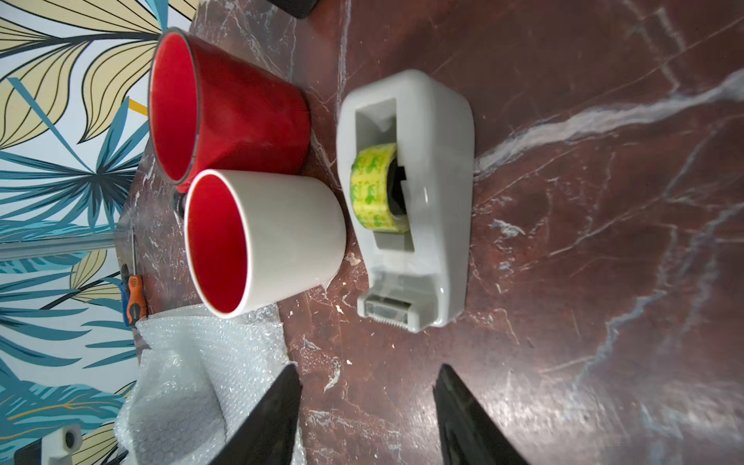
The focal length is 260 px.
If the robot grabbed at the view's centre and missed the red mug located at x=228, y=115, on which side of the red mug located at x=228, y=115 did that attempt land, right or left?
Right
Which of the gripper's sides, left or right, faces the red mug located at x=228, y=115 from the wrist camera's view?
Left
